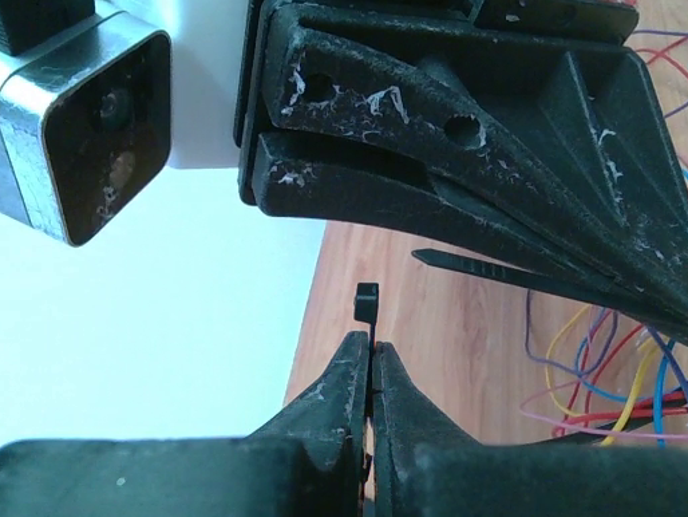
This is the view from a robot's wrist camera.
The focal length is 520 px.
The point at <538, 427> lies at roughly 28.0 cm from the camera.
The point at <437, 435> lies at roughly 7.9 cm from the camera.
The point at <438, 285> lies at roughly 44.2 cm from the camera.
The point at <11, 340> lies at roughly 54.1 cm from the camera.
The point at <260, 293> lies at roughly 71.5 cm from the camera.
The point at <84, 433> lies at roughly 53.4 cm from the camera.
